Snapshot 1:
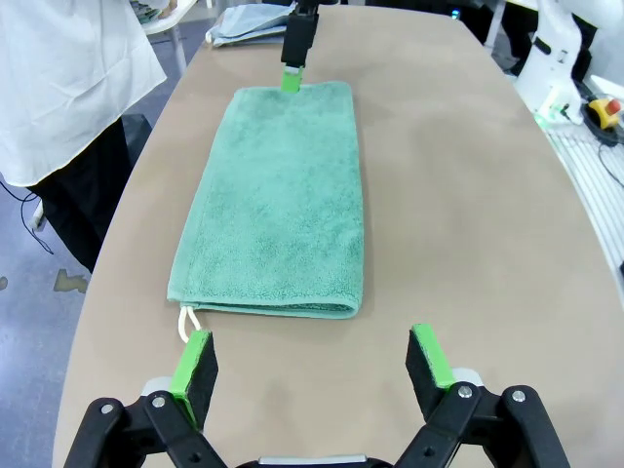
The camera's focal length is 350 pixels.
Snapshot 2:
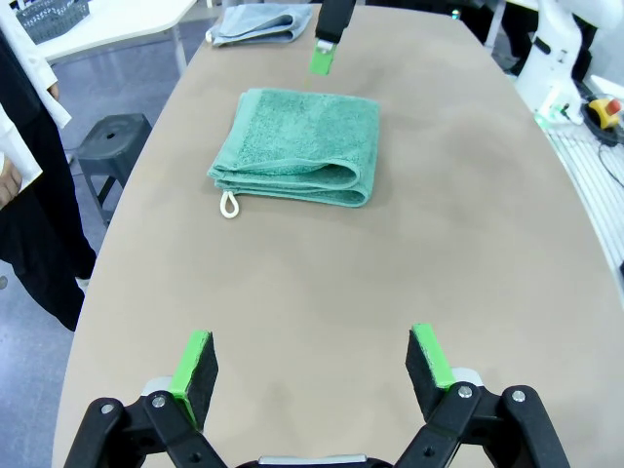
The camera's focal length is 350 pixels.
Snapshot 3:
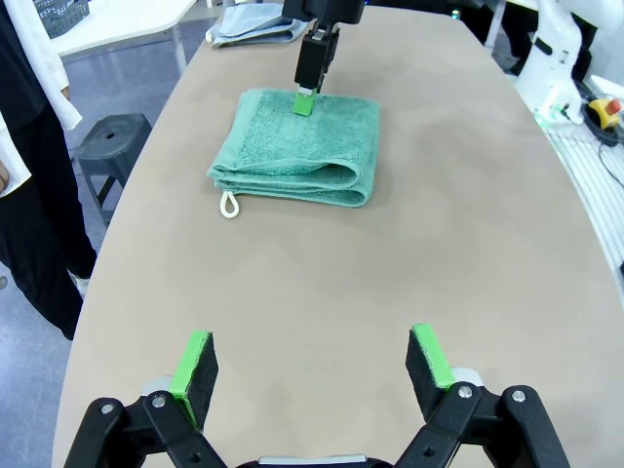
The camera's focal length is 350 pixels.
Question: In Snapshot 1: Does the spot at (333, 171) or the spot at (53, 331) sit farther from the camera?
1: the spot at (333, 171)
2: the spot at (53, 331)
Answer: 2

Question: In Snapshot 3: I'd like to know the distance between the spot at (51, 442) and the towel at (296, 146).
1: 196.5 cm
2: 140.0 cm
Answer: 2

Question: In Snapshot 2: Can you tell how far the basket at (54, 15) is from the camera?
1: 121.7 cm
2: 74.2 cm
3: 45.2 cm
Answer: 2

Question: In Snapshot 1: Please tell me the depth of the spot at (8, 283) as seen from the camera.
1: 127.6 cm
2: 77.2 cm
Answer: 1

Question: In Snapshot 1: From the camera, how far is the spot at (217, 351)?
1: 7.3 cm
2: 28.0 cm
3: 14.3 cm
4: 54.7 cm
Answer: 2

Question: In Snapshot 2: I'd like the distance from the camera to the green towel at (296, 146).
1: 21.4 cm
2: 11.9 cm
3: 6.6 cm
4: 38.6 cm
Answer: 4

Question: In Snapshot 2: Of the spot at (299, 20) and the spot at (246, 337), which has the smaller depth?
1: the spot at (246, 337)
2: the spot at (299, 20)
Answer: 1

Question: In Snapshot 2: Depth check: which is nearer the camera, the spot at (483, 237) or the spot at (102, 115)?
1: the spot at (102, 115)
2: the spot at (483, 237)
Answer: 2

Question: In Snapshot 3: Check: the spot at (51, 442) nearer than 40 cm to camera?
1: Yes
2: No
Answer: 2

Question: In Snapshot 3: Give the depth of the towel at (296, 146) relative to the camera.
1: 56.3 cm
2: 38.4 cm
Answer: 2

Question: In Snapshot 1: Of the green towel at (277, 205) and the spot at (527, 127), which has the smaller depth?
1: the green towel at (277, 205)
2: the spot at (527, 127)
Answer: 1

